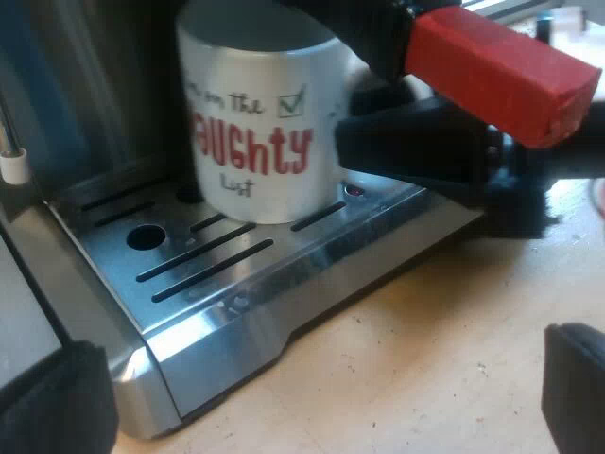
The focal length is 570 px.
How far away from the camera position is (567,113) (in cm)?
13.5

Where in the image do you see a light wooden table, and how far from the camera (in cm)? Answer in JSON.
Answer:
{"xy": [425, 359], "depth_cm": 30.5}

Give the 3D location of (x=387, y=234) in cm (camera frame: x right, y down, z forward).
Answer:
(4.1, -0.4, 30.6)

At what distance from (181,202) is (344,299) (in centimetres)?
10.7

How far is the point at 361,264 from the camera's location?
11.91 inches

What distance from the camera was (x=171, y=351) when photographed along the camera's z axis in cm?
24.3

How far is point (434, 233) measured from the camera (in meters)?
0.335

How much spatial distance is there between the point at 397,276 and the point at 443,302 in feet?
0.103

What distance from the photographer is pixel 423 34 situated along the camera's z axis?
15.2 centimetres

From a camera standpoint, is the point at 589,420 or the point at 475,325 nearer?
the point at 589,420

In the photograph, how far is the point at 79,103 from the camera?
28.5 centimetres

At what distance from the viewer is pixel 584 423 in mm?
102

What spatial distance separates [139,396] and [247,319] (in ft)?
0.183

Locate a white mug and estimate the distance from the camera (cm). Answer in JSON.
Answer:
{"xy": [255, 124], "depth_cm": 25.2}

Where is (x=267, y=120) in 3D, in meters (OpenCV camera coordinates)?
(-0.019, -0.053, 0.253)

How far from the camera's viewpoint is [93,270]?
0.888 ft

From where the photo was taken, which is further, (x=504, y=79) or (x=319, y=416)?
(x=319, y=416)

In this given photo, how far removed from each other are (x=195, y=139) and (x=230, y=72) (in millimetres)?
49

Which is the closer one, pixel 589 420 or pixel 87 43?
pixel 589 420
